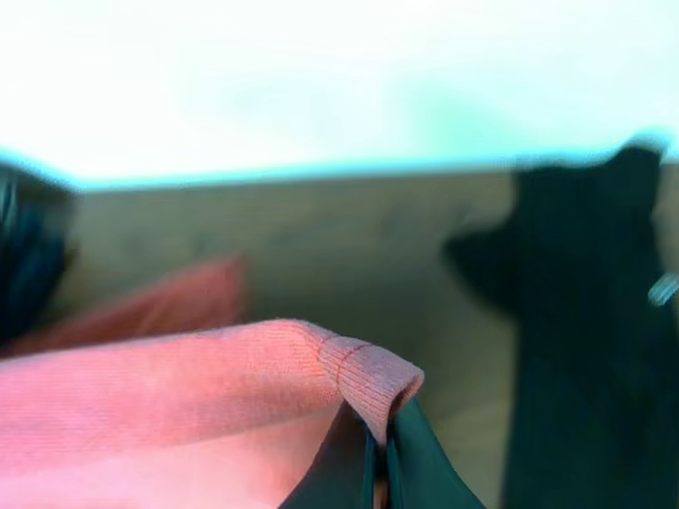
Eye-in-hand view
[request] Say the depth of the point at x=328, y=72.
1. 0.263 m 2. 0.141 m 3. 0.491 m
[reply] 3
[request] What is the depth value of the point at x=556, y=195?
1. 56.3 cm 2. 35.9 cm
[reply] 1
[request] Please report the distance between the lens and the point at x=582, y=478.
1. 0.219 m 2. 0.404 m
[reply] 2
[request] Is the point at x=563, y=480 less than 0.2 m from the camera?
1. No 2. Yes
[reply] 1
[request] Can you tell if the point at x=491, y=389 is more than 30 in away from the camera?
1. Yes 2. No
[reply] 2
